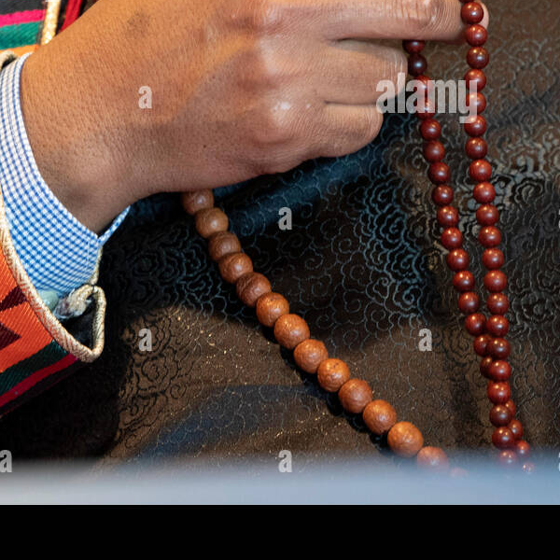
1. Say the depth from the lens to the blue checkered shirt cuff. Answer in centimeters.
Its depth is about 52.8 cm.
